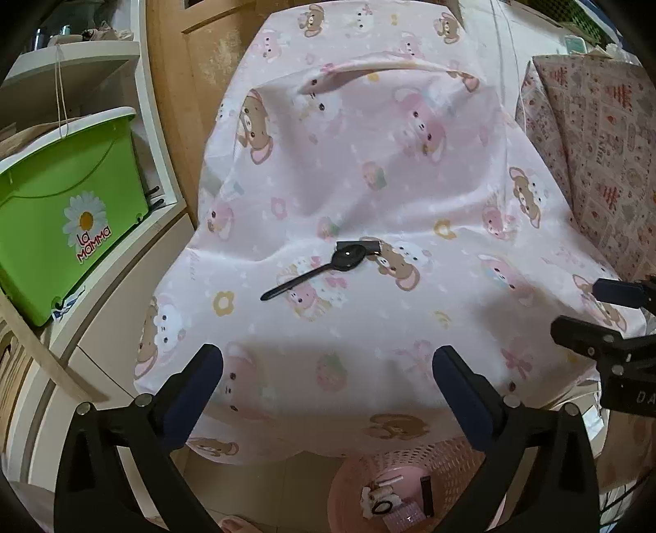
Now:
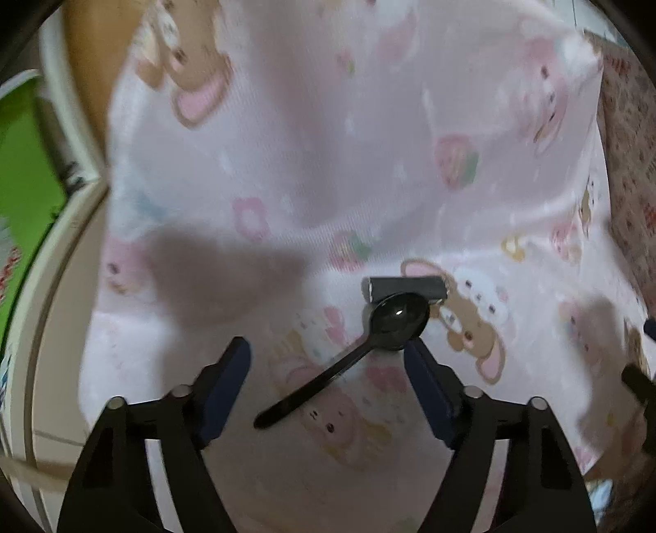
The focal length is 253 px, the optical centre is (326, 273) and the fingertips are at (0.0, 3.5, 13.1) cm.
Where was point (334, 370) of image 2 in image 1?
[307, 275]
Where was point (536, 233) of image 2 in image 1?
[468, 222]
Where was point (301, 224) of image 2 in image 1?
[302, 213]
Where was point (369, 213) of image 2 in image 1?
[334, 207]
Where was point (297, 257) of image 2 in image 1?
[300, 230]
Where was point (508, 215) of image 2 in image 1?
[428, 205]
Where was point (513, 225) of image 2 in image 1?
[433, 212]
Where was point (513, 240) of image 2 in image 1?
[446, 227]
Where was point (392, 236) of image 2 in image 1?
[349, 220]
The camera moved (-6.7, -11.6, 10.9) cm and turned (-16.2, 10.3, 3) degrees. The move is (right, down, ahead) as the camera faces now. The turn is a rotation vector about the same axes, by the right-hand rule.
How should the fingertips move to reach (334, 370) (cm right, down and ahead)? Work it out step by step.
Same point in image 1: (307, 275)
Lens distortion: small
With the camera's turn undone = (307, 275) rotated by (16.2, -10.3, -3) degrees = (256, 203)
Parallax in y = 203 - 370 = -167 px
Pixels from centre = 203 - 273 = -70 px
Depth = (focal length × move down - pixels from centre × move ahead) / parallax = (253 × (-11.6) - (-70) × 10.9) / (-167) = (-2934.8 - (-763)) / (-167) = -2171.8 / (-167) = 13.0 cm
Right of the camera ≈ 0.4 cm
Down from the camera ≈ 5.3 cm
From the fingertips = (right, down, depth) - fingertips = (0.4, 5.3, 13.0) - (0.0, 3.5, 13.1) = (0.4, 1.8, -0.1) cm
Is that point where the fingertips would close? maybe
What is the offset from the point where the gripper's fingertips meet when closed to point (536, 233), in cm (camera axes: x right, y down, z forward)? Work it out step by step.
Same point in image 1: (468, 222)
Lens distortion: too large to triangulate
Depth ≈ 16.3 cm
Right of the camera ≈ 18.6 cm
Down from the camera ≈ -3.6 cm
From the fingertips = (right, down, depth) - fingertips = (18.6, -3.6, 16.3) - (0.0, 3.5, 13.1) = (18.6, -7.1, 3.2) cm
Is that point where the fingertips would close? no
